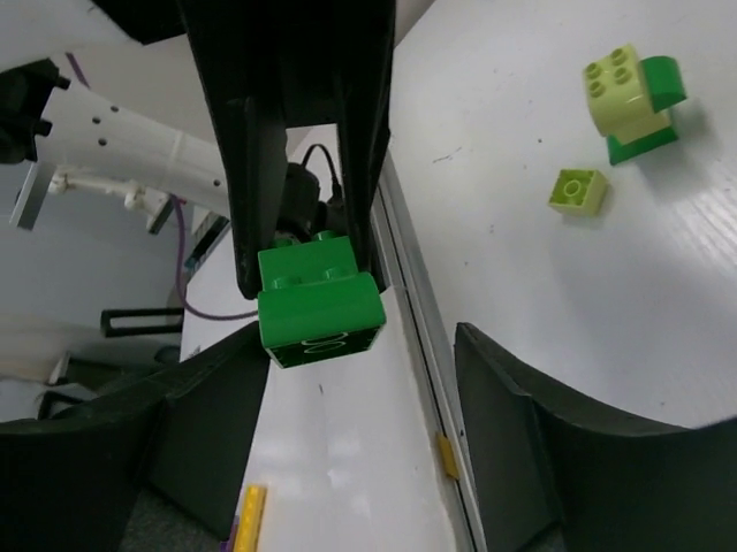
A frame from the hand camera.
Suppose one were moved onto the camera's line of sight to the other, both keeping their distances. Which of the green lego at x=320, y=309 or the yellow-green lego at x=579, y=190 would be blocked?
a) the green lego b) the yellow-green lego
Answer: b) the yellow-green lego
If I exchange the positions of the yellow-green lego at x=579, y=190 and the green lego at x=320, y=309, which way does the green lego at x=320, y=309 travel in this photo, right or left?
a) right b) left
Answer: a) right
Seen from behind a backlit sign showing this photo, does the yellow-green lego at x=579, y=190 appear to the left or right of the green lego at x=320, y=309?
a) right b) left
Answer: b) left
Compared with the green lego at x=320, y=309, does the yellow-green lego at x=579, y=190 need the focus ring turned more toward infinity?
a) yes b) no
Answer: a) yes
